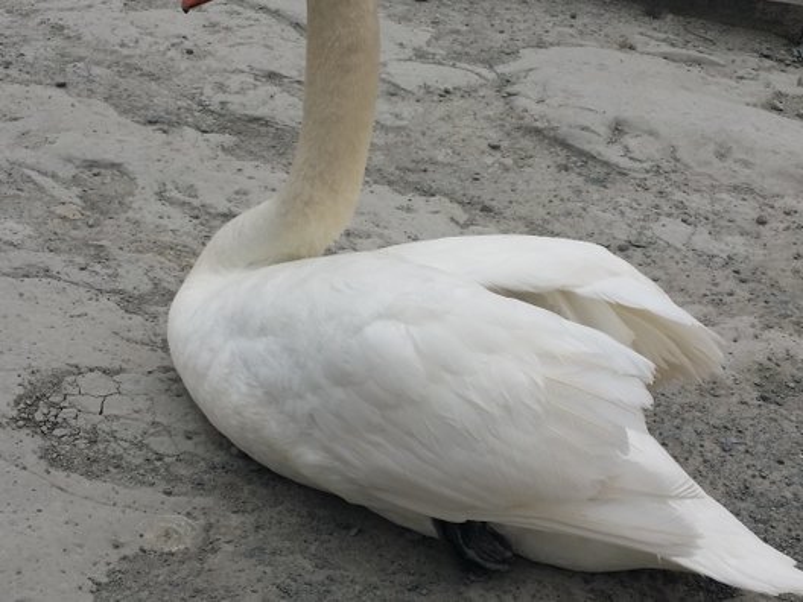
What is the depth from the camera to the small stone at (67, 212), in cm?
370.1
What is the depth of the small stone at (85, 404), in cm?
285.3
